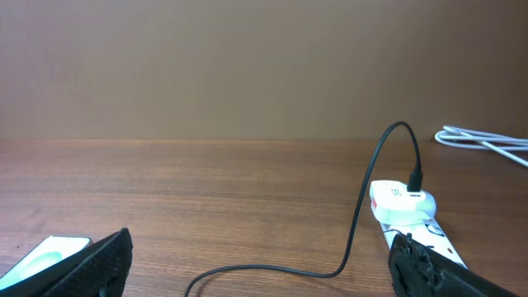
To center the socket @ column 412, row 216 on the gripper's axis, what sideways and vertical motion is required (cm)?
Shift 18.3 centimeters right and 14.0 centimeters down.
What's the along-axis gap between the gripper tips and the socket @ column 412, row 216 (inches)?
7.5 inches from the fingertips.
